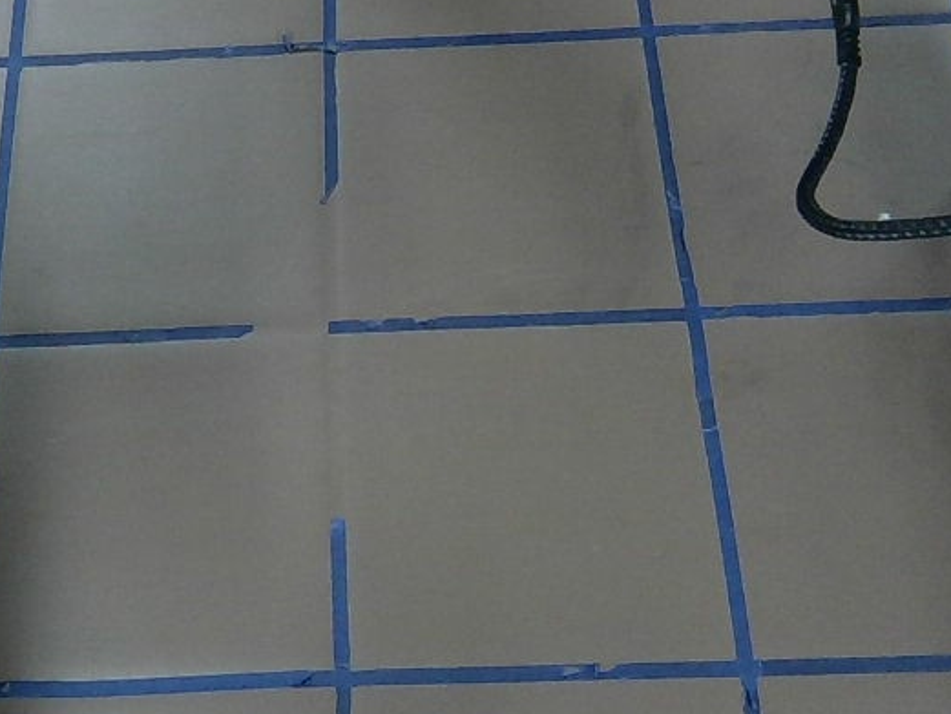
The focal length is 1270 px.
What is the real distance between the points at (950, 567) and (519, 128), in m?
0.413
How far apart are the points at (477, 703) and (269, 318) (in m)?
0.295
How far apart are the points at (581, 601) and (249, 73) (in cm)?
46.5
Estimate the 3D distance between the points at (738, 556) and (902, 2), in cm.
46.3
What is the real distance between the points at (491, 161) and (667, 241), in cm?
13.9
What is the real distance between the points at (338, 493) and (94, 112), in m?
0.356
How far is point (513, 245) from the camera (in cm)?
90.4
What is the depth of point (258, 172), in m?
0.942
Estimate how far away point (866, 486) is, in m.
0.818
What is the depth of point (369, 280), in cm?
90.0
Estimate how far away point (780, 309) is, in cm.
87.0
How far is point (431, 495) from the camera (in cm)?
83.0
